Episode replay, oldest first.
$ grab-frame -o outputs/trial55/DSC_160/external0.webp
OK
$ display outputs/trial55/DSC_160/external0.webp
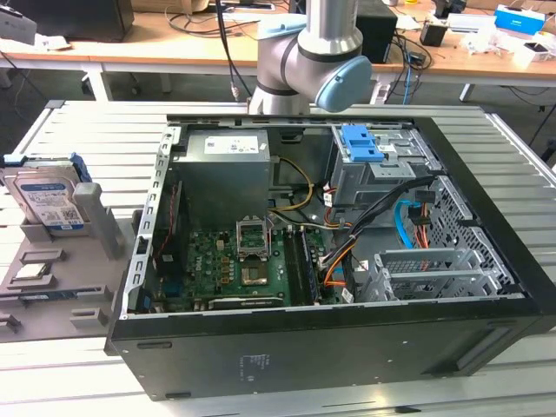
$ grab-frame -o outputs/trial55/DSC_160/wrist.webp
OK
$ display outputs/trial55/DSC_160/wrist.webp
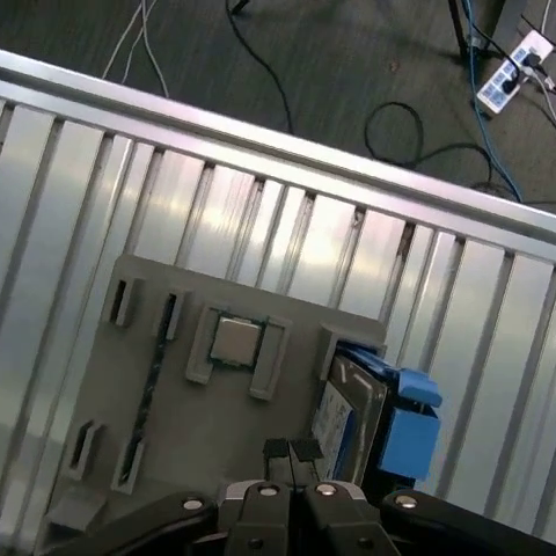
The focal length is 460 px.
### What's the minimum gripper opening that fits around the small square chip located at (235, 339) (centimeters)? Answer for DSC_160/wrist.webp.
3.2 centimetres, roughly.

